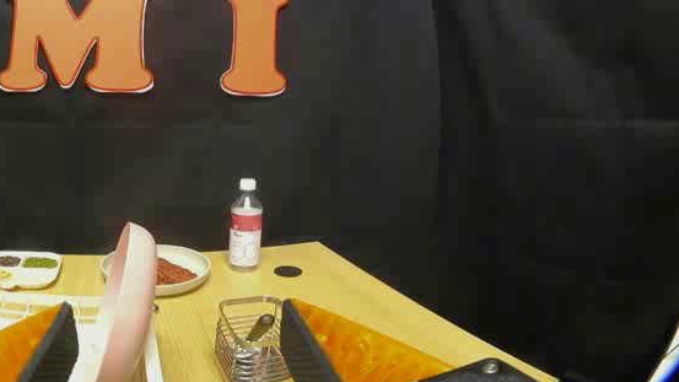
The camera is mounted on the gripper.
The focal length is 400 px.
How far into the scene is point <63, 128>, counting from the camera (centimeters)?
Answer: Looks like 68.4 centimeters.
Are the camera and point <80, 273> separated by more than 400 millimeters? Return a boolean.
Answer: True
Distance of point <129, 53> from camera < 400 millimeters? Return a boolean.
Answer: False
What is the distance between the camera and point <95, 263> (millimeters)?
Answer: It's 666 millimeters away.
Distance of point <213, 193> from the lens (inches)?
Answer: Around 34.1 inches.
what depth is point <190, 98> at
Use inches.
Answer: I'd say 31.7 inches.
